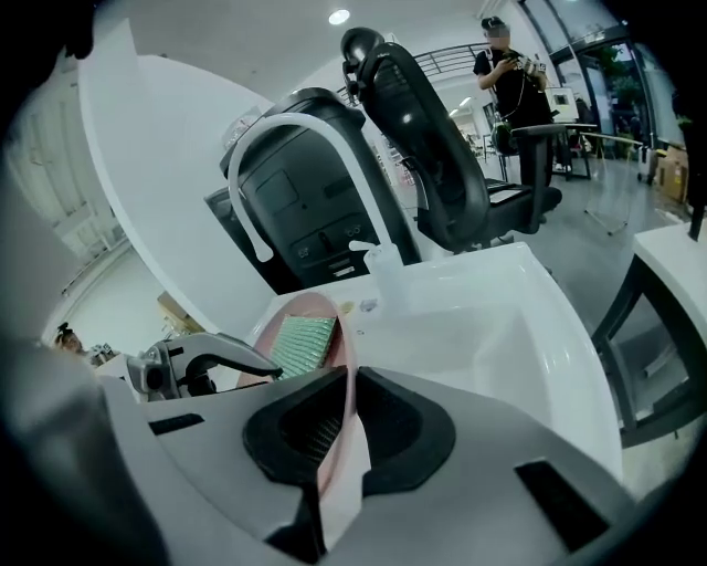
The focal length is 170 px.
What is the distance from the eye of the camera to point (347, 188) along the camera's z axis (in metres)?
0.492

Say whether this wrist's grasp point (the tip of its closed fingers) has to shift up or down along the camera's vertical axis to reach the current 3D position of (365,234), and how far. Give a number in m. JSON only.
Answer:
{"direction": "up", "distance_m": 0.221}

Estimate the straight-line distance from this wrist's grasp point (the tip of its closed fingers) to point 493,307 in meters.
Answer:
0.234

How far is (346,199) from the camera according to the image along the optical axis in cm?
51.1

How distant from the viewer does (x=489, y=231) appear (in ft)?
1.435

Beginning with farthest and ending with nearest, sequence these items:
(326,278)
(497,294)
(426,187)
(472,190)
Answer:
(326,278) → (426,187) → (472,190) → (497,294)

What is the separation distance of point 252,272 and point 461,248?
28.94 inches

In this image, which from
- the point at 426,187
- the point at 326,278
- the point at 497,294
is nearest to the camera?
the point at 497,294

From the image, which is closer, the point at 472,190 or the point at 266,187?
the point at 472,190

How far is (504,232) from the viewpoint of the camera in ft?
1.453

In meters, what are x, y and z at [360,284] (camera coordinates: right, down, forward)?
(0.009, 0.005, 0.373)

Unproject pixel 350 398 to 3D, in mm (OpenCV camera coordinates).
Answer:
(-4, 75, 96)

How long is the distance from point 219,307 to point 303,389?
48.8 cm

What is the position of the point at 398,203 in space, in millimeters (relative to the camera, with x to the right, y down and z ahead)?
(154, -291, 578)

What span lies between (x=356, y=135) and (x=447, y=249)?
51.0 centimetres

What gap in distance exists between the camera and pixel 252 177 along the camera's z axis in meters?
0.487

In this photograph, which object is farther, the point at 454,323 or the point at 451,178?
the point at 451,178

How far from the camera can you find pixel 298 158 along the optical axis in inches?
17.40

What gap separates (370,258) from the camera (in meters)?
0.244

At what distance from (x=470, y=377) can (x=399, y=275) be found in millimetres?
238

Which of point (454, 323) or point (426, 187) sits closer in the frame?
point (454, 323)

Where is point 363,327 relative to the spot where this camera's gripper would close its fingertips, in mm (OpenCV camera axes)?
(21, 36, 214)

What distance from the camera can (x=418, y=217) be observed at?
26.30 inches

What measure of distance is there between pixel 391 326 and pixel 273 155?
61.6cm

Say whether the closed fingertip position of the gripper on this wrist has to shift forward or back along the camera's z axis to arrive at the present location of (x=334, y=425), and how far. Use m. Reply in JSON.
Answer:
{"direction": "back", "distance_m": 0.025}

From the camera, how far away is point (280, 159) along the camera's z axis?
444 mm

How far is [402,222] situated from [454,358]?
48.7cm
